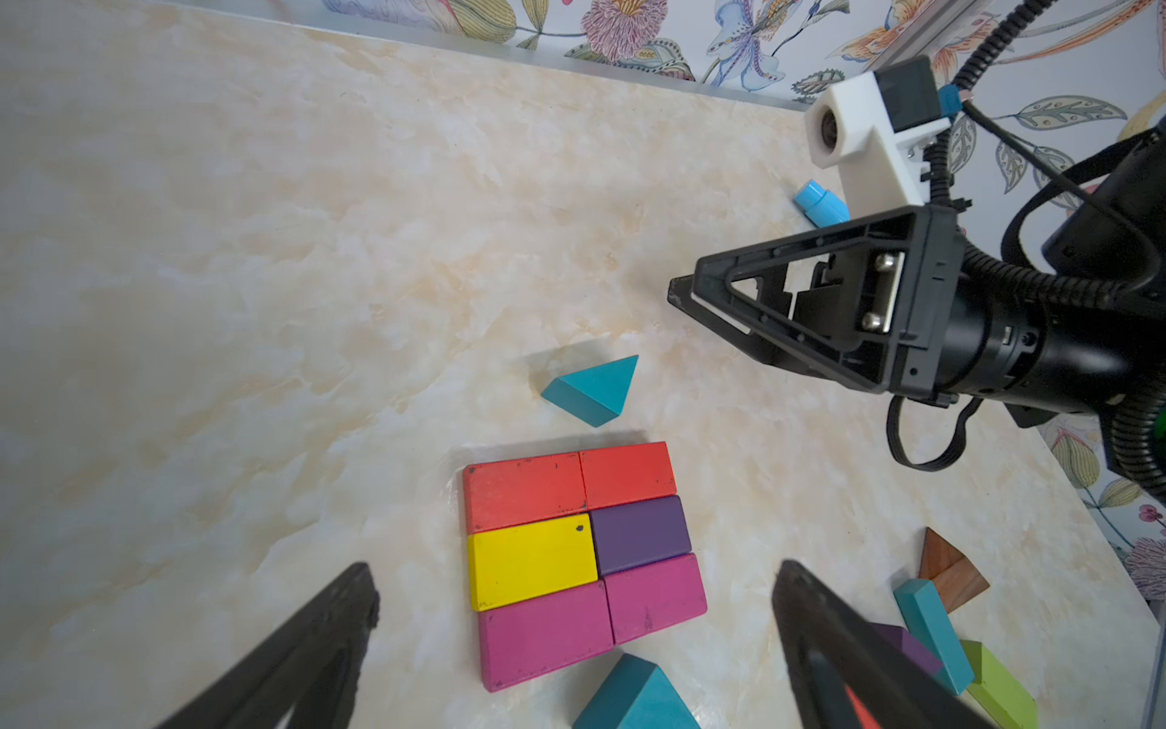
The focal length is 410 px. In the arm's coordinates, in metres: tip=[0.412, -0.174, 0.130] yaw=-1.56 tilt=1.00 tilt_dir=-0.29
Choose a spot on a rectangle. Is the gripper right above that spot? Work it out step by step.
Rectangle: at (537, 554)
Going straight down, the gripper lands at: (478, 581)
Error right in the picture ~ 0.027 m
Error up in the picture ~ 0.011 m
Picture right, in the arm's axes = (cos(yaw), sin(yaw)) = (cos(-1.56), sin(-1.56)) = (0.011, -1.000)
Picture up, in the arm's axes = (-sin(yaw), cos(yaw)) = (1.000, 0.011)
Move = error right * picture right + error up * picture up = 0.027 * (0.011, -1.000) + 0.011 * (1.000, 0.011) = (0.011, -0.027) m
Goal = tip + move = (0.412, -0.174) + (0.011, -0.027) = (0.423, -0.201) m
Distance to move = sqrt(0.011**2 + (-0.027)**2) = 0.029 m
Lined up (within 0.02 m)? 0.029 >= 0.02, so no
